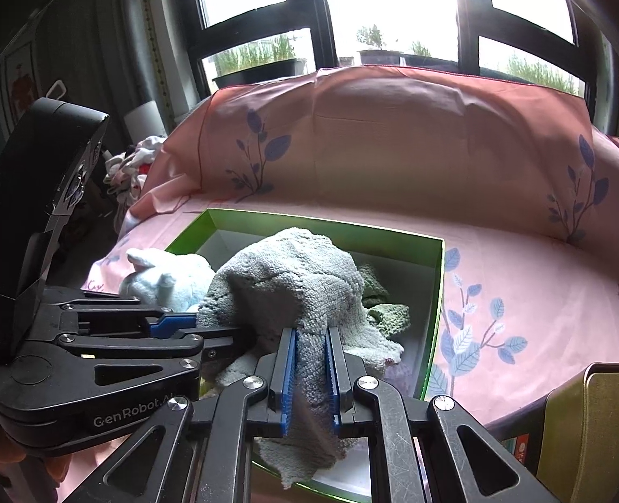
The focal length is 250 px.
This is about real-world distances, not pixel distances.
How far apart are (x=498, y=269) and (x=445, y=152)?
189 mm

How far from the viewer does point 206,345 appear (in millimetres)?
112

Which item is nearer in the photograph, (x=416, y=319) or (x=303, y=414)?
(x=303, y=414)

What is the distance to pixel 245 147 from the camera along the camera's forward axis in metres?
0.446

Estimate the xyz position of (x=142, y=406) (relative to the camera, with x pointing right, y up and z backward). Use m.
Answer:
(-0.056, -0.050, -0.058)

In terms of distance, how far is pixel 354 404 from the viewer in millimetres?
69

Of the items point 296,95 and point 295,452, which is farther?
point 296,95

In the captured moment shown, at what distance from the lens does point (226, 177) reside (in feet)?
1.658

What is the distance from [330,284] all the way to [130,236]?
48.6 cm

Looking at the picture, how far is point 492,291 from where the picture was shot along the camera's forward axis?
0.221 metres

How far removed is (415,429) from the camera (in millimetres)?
57

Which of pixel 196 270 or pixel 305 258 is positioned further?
pixel 196 270

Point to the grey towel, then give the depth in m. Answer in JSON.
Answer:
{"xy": [289, 285], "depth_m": 0.122}

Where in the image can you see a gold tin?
(594, 431)

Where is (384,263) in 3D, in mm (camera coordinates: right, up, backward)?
(71, -10, -229)

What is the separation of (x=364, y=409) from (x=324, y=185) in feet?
1.290

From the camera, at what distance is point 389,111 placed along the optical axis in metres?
0.333

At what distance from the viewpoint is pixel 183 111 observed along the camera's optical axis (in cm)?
101.6

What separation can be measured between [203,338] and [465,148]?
39.8 centimetres
